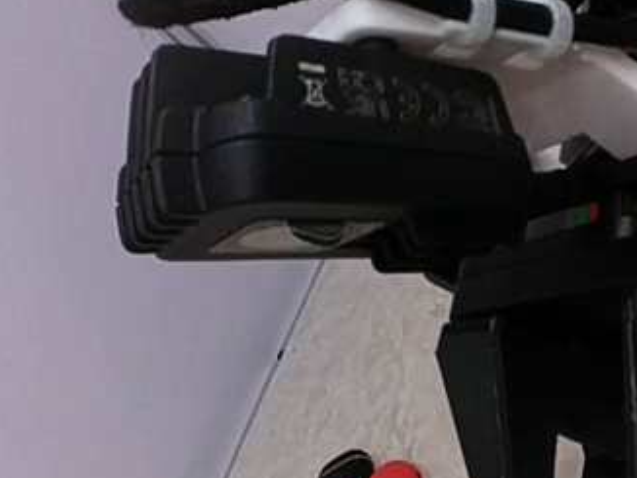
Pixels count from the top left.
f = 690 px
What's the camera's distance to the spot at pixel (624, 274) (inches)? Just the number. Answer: 4.3
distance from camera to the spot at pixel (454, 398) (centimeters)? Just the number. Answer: 14.0
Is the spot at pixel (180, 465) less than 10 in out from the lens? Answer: no
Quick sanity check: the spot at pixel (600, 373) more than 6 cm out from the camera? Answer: yes
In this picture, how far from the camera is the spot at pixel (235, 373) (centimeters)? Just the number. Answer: 78.2
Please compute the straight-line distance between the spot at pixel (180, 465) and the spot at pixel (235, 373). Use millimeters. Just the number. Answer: 125
